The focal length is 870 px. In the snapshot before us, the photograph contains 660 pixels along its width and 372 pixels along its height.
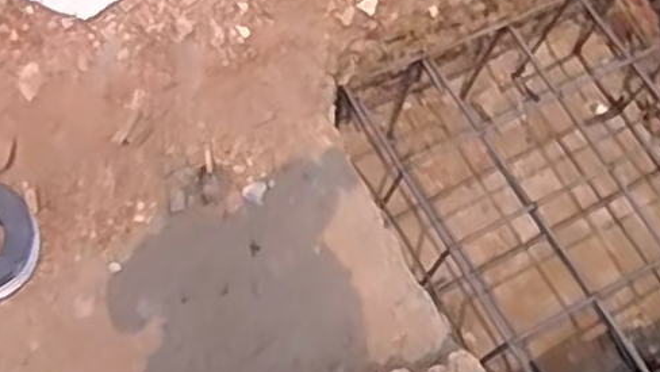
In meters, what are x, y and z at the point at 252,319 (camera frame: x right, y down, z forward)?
(-0.161, 0.274, 1.783)

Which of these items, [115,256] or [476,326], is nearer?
[115,256]

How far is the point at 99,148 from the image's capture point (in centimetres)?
177.8

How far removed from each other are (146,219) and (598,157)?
1.533 metres

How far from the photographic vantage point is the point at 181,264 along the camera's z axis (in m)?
1.760

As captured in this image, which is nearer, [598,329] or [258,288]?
[258,288]

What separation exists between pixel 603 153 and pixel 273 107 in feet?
4.106

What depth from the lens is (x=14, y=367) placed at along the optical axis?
1666 millimetres

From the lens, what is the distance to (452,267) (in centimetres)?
244.2

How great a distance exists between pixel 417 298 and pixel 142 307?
576 millimetres

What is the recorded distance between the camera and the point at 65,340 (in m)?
1.692

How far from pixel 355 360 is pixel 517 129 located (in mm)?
1147

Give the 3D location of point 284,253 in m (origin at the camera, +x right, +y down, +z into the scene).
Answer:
(-0.097, 0.142, 1.832)

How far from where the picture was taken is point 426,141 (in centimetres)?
259.3

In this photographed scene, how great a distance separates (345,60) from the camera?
7.161 feet

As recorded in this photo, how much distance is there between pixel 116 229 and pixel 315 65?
571 millimetres

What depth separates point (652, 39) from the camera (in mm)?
2691

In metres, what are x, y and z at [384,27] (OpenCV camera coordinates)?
(0.133, -0.389, 2.121)

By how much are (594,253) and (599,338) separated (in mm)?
266

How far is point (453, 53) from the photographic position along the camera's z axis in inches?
101.27
